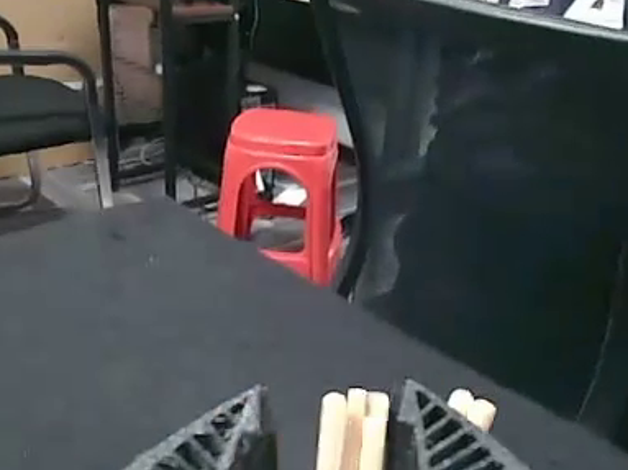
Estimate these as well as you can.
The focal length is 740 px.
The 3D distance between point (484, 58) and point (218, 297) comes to 11.9 in.
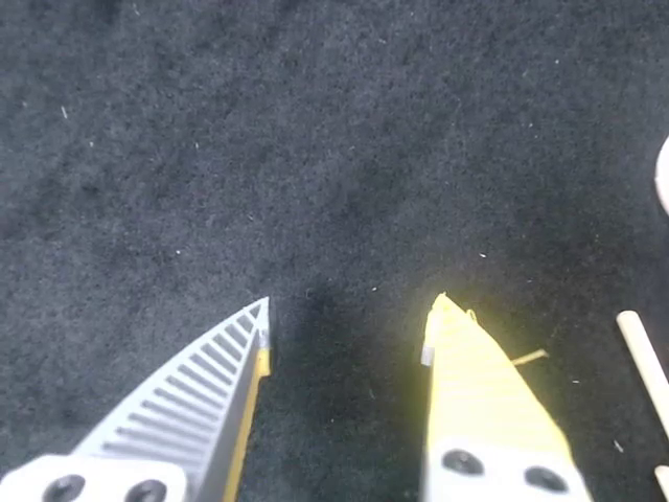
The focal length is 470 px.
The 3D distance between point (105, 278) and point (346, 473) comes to 3.6 in.
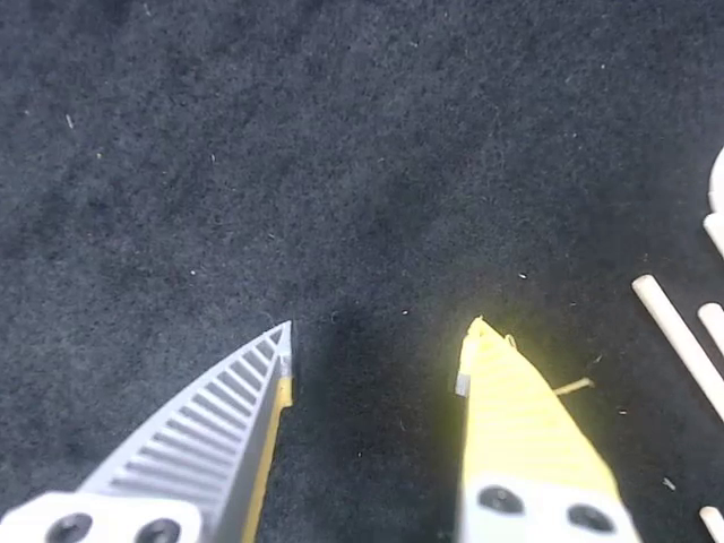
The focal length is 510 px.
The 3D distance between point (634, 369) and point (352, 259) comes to 3.3 in.
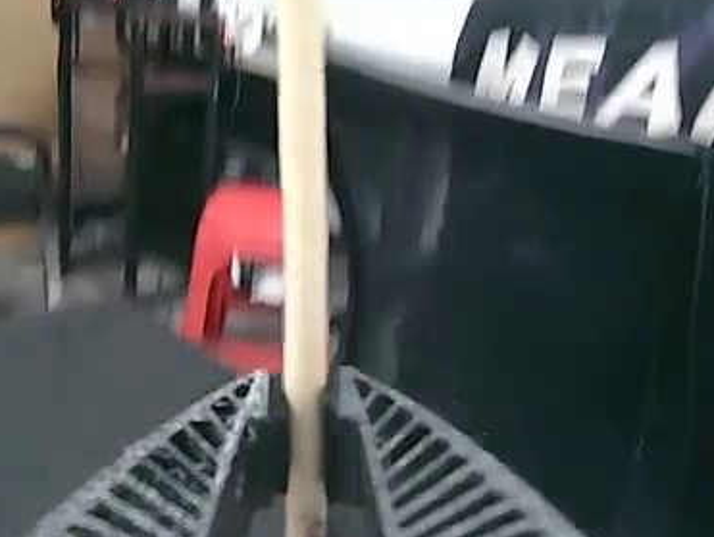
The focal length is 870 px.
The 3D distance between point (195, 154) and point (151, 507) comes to 78.9 in.
